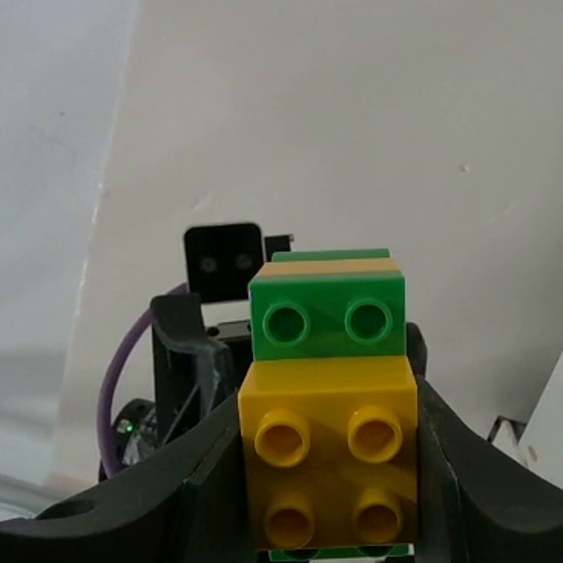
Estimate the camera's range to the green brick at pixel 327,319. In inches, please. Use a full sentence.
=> The green brick at pixel 327,319 appears at a camera distance of 5.0 inches.
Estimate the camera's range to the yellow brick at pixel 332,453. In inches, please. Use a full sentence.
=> The yellow brick at pixel 332,453 appears at a camera distance of 4.5 inches.
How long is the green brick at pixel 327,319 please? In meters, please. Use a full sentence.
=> The estimated length of the green brick at pixel 327,319 is 0.032 meters.
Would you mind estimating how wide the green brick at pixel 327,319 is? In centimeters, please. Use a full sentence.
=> Width-wise, the green brick at pixel 327,319 comes in at 1.7 centimeters.
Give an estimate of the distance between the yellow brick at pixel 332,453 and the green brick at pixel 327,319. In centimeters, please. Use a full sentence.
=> A straight line from the yellow brick at pixel 332,453 to the green brick at pixel 327,319 would be 2.8 centimeters long.
